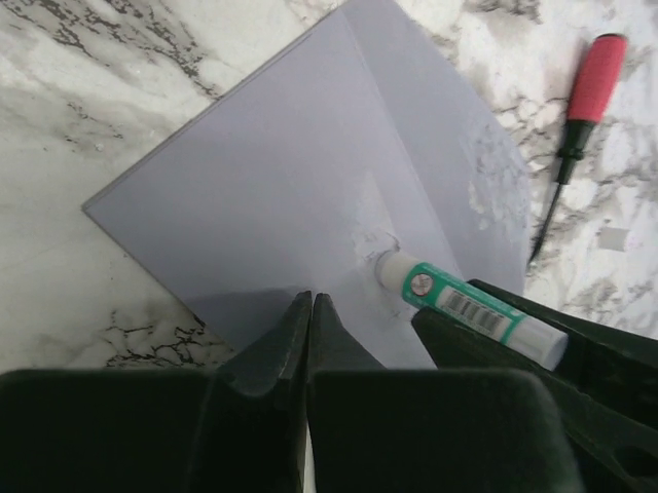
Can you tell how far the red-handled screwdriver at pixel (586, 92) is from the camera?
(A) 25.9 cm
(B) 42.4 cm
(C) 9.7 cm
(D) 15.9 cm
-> A
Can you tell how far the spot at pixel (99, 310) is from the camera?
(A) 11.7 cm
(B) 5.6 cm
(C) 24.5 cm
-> A
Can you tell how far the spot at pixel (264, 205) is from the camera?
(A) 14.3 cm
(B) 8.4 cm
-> A
